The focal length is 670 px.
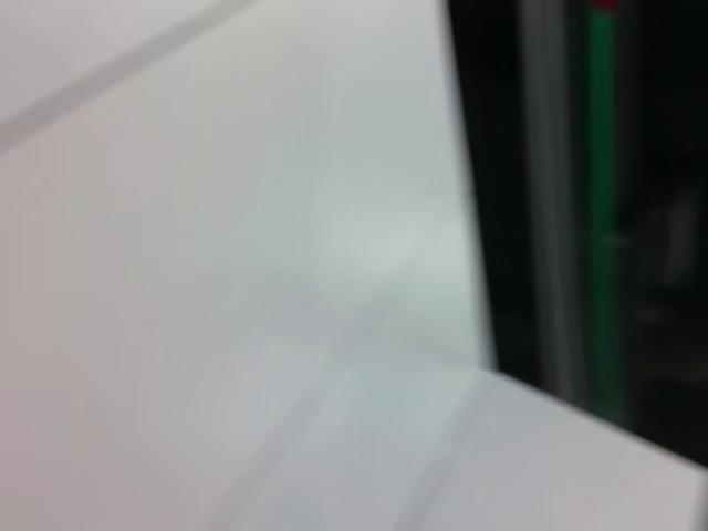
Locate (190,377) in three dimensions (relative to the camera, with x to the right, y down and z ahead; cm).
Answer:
(-13.4, 9.4, 58.1)

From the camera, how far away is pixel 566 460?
1.147 m

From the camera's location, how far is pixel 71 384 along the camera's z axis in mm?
493

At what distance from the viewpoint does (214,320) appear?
0.589 m

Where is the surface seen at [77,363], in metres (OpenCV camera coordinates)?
(-0.194, 0.069, 0.492)

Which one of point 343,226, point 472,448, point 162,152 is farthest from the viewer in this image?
point 472,448

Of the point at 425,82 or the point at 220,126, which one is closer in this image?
the point at 220,126

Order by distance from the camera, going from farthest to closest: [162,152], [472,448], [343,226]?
[472,448], [343,226], [162,152]

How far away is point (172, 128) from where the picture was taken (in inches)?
20.01

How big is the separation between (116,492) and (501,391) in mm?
836

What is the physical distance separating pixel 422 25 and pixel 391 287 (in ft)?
0.994

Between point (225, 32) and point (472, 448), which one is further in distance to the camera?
point (472, 448)

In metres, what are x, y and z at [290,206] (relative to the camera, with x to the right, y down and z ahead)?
(-0.053, -0.059, 0.638)

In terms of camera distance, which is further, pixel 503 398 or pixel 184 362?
pixel 503 398

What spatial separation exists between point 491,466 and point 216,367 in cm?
67.0

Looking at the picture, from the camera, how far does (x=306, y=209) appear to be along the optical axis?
65.9 centimetres

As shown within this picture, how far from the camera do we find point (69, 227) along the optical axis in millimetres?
458

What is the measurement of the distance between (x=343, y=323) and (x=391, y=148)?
204mm

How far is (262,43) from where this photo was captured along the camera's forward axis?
1.864 feet

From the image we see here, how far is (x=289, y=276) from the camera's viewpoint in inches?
25.82

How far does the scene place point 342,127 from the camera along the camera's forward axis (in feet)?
2.231

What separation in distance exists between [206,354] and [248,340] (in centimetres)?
5.0

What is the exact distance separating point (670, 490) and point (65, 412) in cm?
100.6
